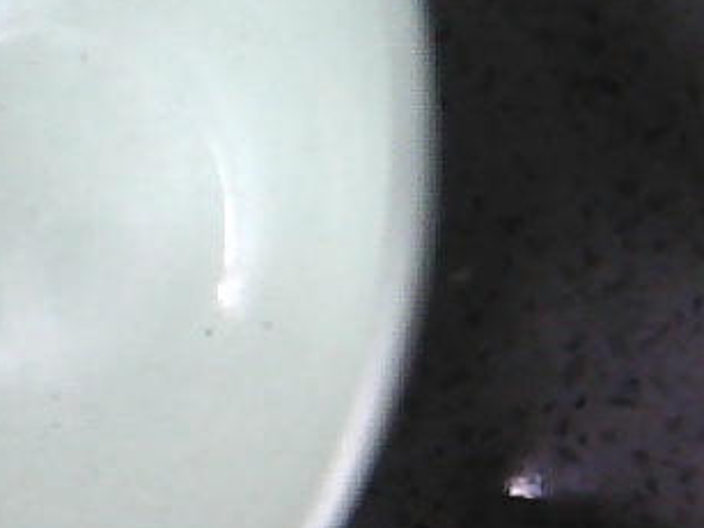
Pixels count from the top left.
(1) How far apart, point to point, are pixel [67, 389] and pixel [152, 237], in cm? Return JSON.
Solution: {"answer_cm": 2.3}
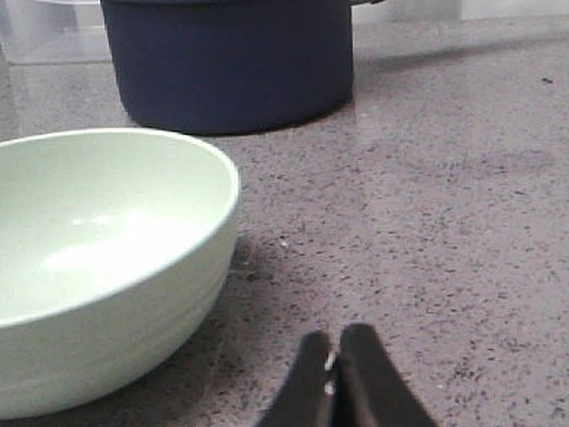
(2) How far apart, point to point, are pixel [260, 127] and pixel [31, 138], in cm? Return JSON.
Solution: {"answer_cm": 16.0}
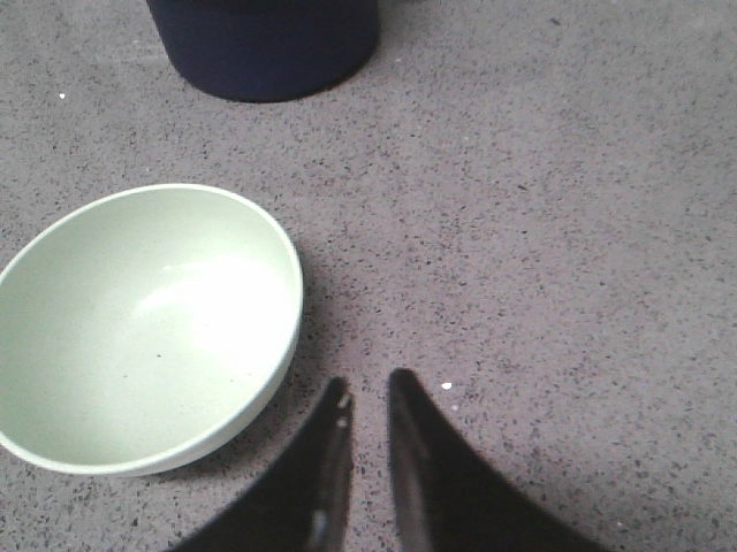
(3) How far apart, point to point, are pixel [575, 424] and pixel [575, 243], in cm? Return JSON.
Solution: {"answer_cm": 10.1}
